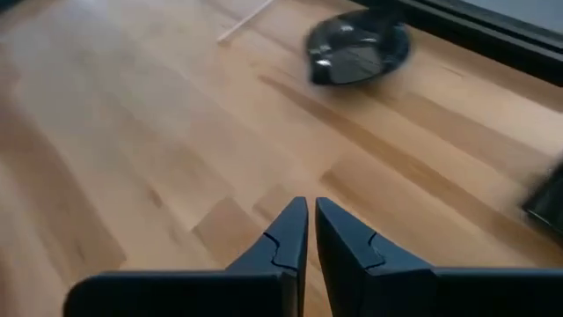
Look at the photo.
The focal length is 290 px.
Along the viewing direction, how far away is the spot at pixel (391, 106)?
About 0.239 m.

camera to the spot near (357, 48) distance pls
0.250 m from the camera.

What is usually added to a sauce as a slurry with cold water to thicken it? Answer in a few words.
Cornstarch

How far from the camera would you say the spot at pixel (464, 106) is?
0.230 m.

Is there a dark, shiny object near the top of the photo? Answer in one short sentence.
Yes, there is a dark, shiny object near the top.

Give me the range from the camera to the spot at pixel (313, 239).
Estimated at 0.195 m.

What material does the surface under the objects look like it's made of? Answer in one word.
Wood

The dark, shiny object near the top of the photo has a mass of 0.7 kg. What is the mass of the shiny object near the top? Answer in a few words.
0.7 kg

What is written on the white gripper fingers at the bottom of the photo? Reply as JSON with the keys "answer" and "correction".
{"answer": null, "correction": "The gripper fingers are black, not white, and no writing is visible on them."}

